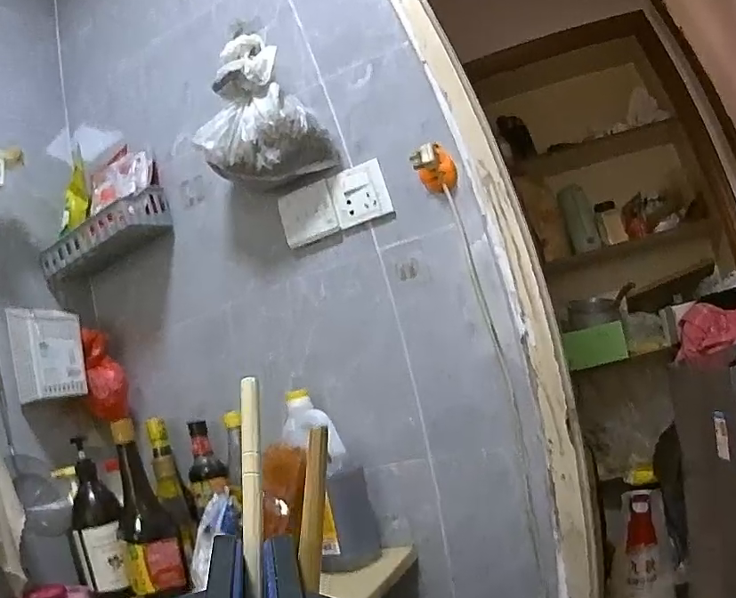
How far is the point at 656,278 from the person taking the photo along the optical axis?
1793mm

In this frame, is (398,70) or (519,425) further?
(398,70)

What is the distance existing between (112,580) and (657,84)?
2.263m

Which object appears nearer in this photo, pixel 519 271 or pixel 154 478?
pixel 519 271

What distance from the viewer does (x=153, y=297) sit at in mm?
934

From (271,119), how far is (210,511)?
22.29 inches

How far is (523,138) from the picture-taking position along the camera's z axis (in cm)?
198.9

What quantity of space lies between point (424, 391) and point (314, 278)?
23.1 cm

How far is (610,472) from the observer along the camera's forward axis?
1.755 metres

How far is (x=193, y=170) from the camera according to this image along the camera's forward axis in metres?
0.920

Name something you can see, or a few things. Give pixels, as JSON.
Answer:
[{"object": "pale chopstick", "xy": [250, 457]}]

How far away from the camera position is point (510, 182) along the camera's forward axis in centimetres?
78.5

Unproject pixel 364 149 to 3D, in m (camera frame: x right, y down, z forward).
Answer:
(0.002, -0.224, 0.805)

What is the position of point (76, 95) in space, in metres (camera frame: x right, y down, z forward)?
(-0.627, -0.501, 1.072)

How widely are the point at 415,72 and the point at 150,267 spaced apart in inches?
22.54

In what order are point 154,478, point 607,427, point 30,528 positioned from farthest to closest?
point 607,427 → point 154,478 → point 30,528

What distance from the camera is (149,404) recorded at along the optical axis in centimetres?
92.0

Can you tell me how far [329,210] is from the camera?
80.9cm
